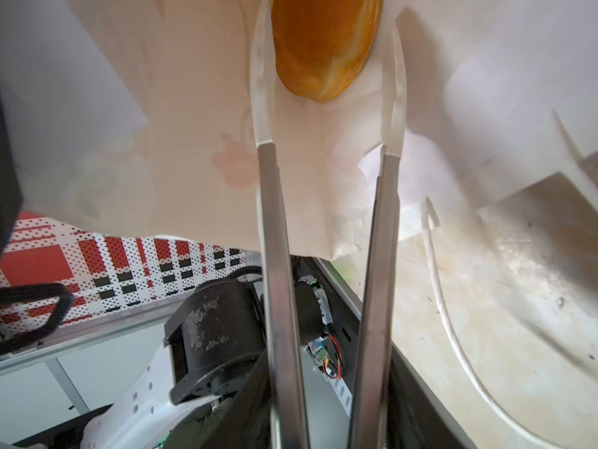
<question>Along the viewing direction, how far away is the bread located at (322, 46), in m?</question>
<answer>0.136</answer>
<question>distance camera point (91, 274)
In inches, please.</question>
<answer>19.4</answer>
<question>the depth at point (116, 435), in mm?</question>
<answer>275</answer>
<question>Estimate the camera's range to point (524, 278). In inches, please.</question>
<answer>4.3</answer>
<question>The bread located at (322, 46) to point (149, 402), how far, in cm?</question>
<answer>31.3</answer>
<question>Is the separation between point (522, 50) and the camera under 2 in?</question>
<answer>No</answer>
